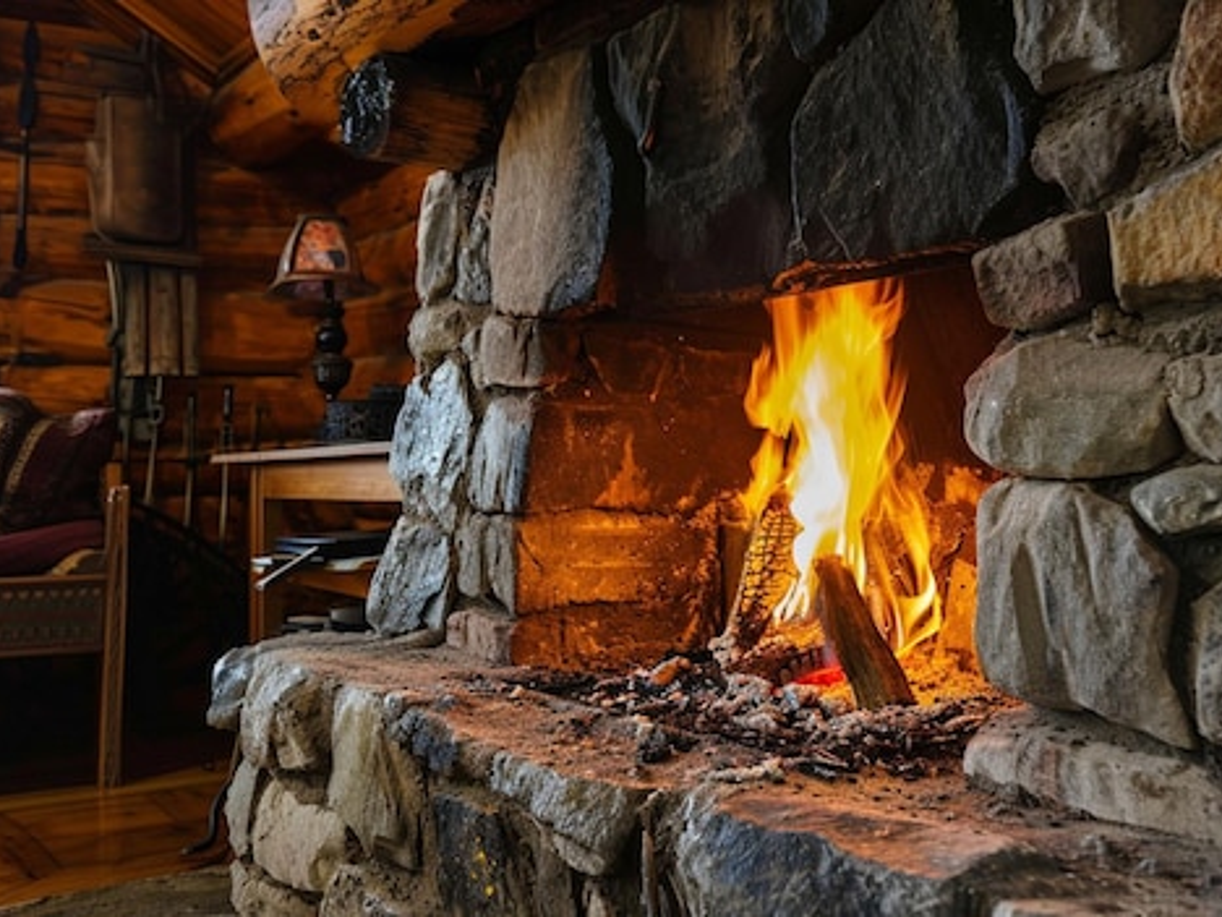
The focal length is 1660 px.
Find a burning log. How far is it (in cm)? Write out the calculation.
Pixel: (763, 573)
Opposite edges: (737, 654), (787, 492)
Size in pixels = sqrt((787 - 737)^2 + (654 - 492)^2) = 170 px
Actual size ≈ 26.0 cm
Distance from the camera = focal length * actual size / size in pixels = 1660 * 26.0 / 170 = 253.9 cm
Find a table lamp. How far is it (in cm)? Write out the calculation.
Pixel: (325, 283)
Opposite edges: (314, 215), (338, 440)
Size in pixels = sqrt((338 - 314)^2 + (440 - 215)^2) = 226 px
Actual size ≈ 55.7 cm
Distance from the camera = focal length * actual size / size in pixels = 1660 * 55.7 / 226 = 409.1 cm
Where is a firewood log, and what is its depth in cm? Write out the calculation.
Pixel: (857, 638)
Opposite edges: (818, 560), (889, 701)
Size in pixels = sqrt((889 - 818)^2 + (701 - 560)^2) = 158 px
Actual size ≈ 21.7 cm
Distance from the camera = focal length * actual size / size in pixels = 1660 * 21.7 / 158 = 228.0 cm
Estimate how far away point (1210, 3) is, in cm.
170.8
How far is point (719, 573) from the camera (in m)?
2.674
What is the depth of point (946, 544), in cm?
251.6
